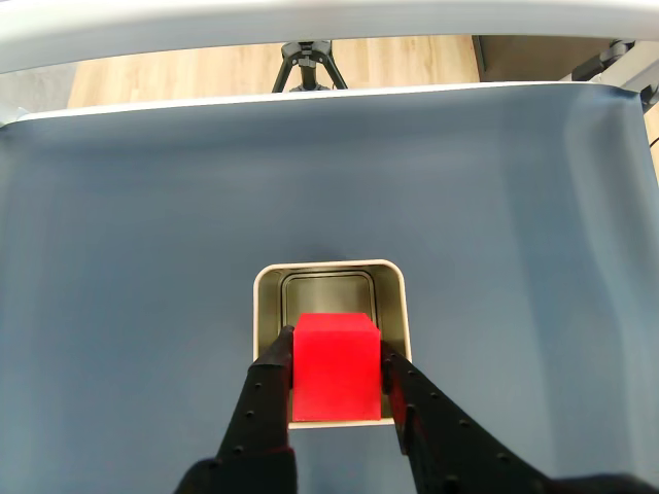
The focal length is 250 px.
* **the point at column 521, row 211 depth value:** 245 mm
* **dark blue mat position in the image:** column 123, row 257
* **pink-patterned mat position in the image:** Not visible
